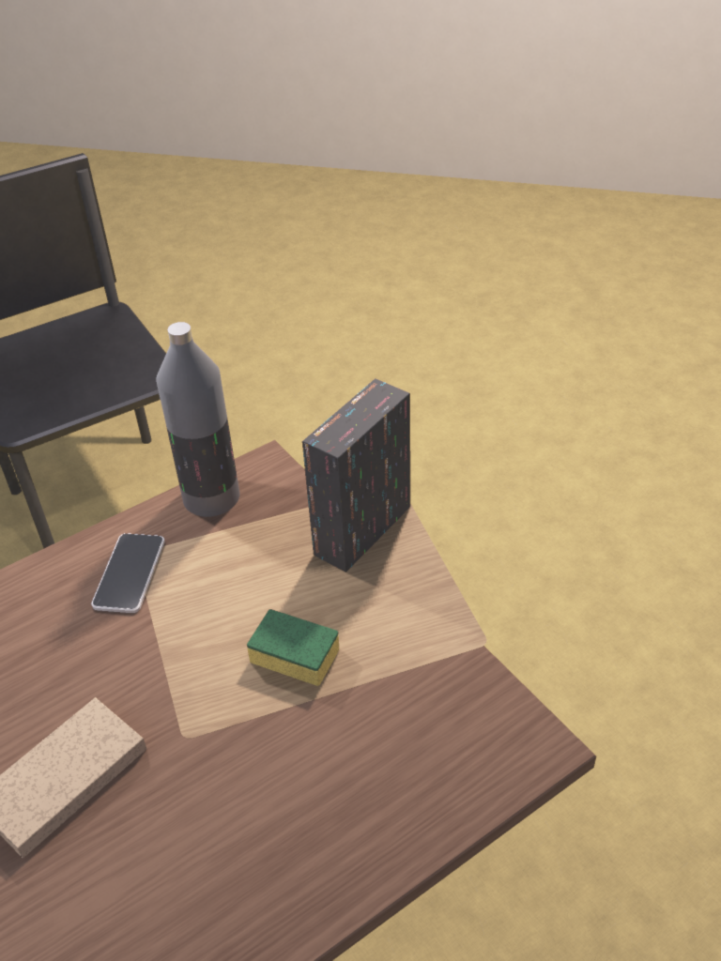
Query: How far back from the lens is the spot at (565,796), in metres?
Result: I'd estimate 2.00 m.
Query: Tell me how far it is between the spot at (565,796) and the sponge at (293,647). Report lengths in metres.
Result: ~0.97 m
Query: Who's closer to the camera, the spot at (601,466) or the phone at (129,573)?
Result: Should be the phone at (129,573).
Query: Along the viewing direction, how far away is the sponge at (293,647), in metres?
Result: Close to 1.28 m.
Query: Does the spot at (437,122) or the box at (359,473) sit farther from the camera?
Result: I'd go with the spot at (437,122).
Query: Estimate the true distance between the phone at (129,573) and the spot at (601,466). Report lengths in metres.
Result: That's roughly 1.62 m.
